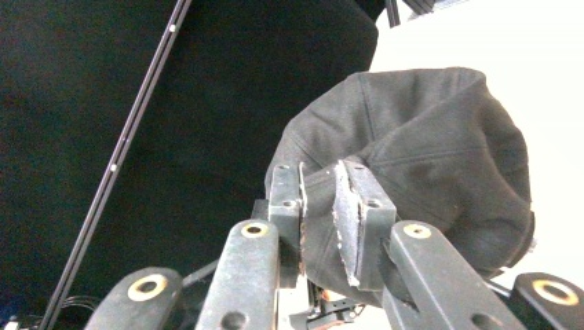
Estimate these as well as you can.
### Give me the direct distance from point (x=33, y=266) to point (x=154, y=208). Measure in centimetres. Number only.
42.8

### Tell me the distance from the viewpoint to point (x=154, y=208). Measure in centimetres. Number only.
113.8

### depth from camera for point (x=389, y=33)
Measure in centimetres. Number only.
68.0

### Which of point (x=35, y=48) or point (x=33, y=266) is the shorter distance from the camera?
point (x=35, y=48)

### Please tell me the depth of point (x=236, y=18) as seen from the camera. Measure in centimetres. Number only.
107.3

